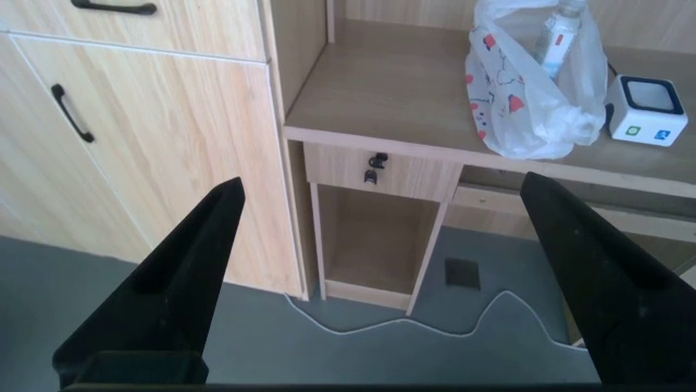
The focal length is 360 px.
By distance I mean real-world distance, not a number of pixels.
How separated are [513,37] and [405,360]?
31.18 inches

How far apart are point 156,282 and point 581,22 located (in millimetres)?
660

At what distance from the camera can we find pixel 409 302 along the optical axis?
963 millimetres

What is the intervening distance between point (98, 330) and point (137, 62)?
0.576 m

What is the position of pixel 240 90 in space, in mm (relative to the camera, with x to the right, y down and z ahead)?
(-158, -168, 533)

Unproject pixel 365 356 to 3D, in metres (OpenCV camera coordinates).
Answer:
(0.053, 0.409, 0.949)

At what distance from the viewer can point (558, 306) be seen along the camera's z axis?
1.039 metres

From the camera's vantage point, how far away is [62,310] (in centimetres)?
97.6

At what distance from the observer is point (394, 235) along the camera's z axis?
104.5 cm

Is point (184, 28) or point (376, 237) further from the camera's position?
point (376, 237)

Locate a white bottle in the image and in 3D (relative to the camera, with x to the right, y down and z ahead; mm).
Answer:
(560, 33), at (319, -252, 523)

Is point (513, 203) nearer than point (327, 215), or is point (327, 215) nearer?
point (513, 203)

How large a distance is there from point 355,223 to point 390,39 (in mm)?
516

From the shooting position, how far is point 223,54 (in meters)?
0.497

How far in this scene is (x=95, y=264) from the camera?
1.063m

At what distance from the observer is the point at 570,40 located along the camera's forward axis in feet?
1.730

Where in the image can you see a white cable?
(435, 327)

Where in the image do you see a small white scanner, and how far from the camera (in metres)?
(646,110), 0.540 metres

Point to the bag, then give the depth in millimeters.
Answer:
(527, 93), 472 millimeters

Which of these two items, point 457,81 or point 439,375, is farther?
point 439,375

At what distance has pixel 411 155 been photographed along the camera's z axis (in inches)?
22.16
